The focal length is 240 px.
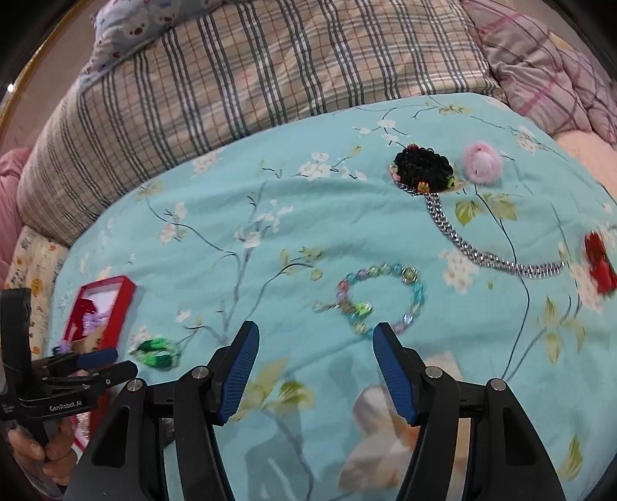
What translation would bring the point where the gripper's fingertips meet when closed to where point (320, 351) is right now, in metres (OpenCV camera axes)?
(0.004, 0.024, 0.033)

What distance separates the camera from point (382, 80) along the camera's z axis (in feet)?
1.118

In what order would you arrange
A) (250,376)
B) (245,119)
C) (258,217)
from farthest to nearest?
(245,119) > (258,217) > (250,376)

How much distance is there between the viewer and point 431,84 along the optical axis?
0.328 metres

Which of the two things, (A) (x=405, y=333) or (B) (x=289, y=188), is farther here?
(B) (x=289, y=188)

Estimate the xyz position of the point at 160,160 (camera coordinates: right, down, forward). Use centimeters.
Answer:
(-30.6, -21.2, 37.8)

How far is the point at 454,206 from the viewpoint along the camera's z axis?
0.190m

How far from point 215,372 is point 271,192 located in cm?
24.0

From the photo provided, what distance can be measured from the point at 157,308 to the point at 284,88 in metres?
0.414

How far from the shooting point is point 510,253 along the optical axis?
0.148 meters

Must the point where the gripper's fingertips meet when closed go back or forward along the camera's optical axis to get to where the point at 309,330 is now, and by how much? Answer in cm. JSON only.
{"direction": "forward", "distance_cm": 4.5}

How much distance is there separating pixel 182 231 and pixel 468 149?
0.390m

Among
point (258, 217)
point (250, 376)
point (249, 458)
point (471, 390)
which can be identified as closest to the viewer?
point (471, 390)

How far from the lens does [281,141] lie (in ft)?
1.106

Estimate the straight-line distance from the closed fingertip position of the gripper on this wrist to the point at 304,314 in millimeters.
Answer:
56

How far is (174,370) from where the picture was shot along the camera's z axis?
0.206m

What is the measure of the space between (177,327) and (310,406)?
187 mm

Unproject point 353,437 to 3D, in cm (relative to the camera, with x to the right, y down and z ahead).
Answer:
(2.4, 10.4, 11.6)

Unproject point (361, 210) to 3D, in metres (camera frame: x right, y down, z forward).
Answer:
(0.047, -0.052, 0.220)

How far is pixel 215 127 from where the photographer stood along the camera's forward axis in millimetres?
363

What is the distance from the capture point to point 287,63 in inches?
12.42

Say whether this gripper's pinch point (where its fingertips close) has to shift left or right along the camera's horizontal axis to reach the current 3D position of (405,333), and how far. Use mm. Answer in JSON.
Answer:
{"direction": "right", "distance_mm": 61}

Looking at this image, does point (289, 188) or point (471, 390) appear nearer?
point (471, 390)

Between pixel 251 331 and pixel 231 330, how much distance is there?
0.109 m

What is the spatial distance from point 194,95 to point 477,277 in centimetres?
50.2

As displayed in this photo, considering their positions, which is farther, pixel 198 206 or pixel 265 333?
pixel 198 206

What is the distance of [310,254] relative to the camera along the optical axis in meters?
0.212
